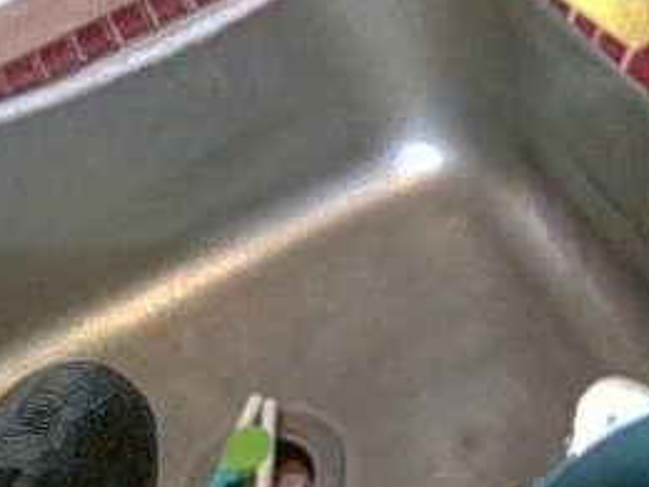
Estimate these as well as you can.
Give me the range from the camera to the point at (x=1, y=330). Answer: Seen from the camera, the point at (x=1, y=330) lies at a depth of 0.532 m.
Kindly provide the distance between the point at (x=21, y=191) and the point at (x=1, y=330). Answer: The real-world distance between the point at (x=21, y=191) and the point at (x=1, y=330) is approximately 0.082 m.
The point at (x=268, y=43) is how far from the camera? Answer: The distance from the camera to the point at (x=268, y=43) is 0.487 m.
